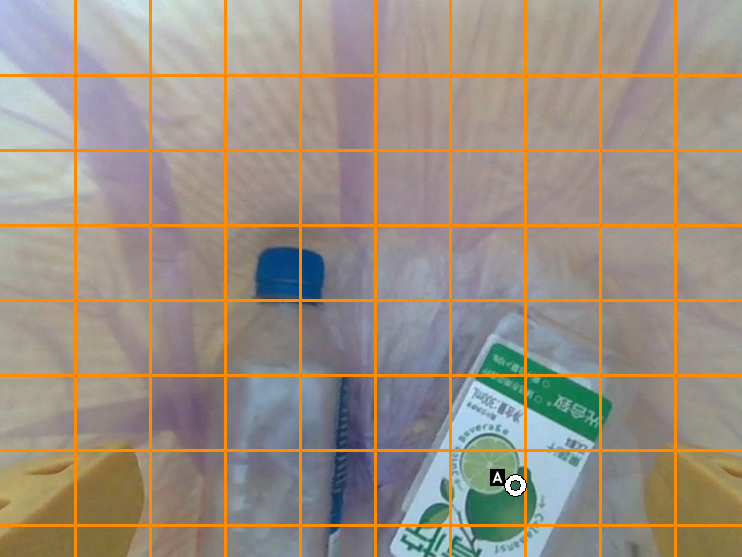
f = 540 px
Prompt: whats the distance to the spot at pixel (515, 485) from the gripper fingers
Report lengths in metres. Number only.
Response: 0.138

